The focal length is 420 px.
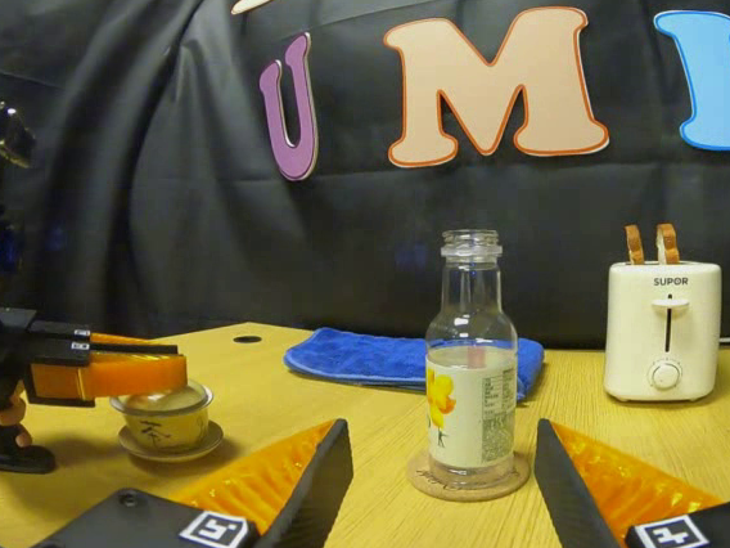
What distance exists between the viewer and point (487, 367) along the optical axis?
0.235 meters

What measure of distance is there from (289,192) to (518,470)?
772mm

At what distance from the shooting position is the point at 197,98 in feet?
3.320

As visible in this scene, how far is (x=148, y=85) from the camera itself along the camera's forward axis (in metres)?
0.977

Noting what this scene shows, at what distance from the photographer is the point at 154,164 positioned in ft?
3.284

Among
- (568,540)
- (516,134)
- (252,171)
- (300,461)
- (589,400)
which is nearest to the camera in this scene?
(568,540)

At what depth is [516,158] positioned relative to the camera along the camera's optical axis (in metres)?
0.616

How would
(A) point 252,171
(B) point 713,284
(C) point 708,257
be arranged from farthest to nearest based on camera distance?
(A) point 252,171 > (C) point 708,257 > (B) point 713,284

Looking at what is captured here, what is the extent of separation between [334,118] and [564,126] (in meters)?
0.461

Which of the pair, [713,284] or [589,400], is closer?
[713,284]

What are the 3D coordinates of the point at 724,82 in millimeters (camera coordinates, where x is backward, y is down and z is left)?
(-397, -354, -560)

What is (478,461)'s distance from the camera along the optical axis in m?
0.238

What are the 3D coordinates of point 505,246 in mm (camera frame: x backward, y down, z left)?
(-648, -51, -232)

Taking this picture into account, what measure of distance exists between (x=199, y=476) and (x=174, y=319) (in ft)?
2.843

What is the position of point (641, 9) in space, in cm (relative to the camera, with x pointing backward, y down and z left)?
(-44.5, -53.1, -45.1)

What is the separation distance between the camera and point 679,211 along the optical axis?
0.485 m

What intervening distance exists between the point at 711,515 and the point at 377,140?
0.787m

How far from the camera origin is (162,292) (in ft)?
3.407

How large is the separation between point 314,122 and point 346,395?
62.5 cm

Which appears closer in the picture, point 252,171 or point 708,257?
point 708,257

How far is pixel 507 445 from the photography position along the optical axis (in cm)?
24.3

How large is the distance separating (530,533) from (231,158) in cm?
102.9

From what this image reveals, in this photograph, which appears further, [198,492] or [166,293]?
[166,293]
